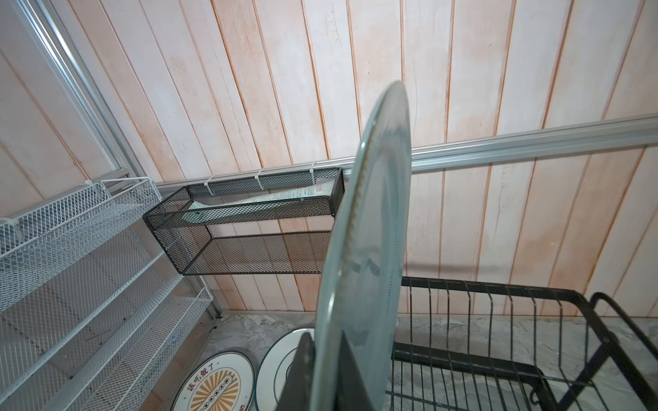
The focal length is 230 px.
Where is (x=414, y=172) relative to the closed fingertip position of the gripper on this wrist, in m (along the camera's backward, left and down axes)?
(-0.340, -0.175, -0.120)

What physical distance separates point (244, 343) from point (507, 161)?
67.9cm

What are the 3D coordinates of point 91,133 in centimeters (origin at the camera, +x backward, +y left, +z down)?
(-44.8, 44.7, -14.4)

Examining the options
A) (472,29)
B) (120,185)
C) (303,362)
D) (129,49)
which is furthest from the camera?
(120,185)

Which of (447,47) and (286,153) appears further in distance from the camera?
(286,153)

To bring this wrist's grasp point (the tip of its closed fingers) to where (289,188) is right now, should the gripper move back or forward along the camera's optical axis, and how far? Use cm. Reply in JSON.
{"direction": "forward", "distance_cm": 34.0}

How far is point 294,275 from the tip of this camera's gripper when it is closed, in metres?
0.53

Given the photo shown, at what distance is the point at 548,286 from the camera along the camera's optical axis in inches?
19.19

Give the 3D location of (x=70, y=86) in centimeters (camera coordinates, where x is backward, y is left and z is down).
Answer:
(-41.4, 45.1, -21.2)

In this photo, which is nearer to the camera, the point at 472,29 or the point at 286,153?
the point at 472,29

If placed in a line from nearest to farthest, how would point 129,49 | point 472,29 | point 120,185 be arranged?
point 472,29 → point 129,49 → point 120,185

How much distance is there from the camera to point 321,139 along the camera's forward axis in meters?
0.43

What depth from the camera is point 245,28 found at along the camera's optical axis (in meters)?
0.37

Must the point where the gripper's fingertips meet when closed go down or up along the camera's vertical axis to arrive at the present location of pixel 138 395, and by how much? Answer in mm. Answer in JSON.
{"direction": "down", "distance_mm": 227}

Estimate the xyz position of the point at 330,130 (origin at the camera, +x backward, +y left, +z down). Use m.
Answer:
(-0.424, -0.016, -0.140)

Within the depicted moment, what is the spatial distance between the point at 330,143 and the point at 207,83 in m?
0.24

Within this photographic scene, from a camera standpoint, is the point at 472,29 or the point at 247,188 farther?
the point at 247,188

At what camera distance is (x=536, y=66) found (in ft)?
1.09

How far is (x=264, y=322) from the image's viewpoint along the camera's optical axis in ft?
2.07

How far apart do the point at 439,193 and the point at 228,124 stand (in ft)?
1.40

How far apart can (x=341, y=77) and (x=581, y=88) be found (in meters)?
0.35

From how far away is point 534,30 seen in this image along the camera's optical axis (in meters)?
0.32

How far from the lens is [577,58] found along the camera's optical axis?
32.0cm

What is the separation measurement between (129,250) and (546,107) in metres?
0.81

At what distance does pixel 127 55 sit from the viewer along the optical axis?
410mm

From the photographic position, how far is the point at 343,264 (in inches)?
3.23

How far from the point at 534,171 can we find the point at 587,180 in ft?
0.27
